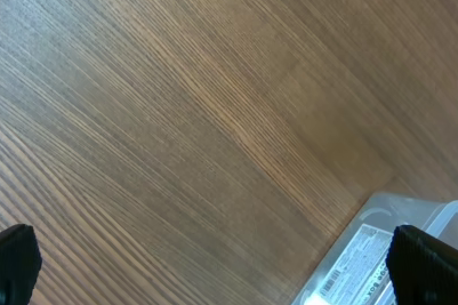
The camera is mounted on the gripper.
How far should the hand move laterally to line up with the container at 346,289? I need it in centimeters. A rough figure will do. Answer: Right: 11 cm.
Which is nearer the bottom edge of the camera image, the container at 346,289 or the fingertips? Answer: The container at 346,289.
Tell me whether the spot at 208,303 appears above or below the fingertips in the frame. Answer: Below.
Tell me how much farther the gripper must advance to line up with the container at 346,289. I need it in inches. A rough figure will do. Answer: 6 in.
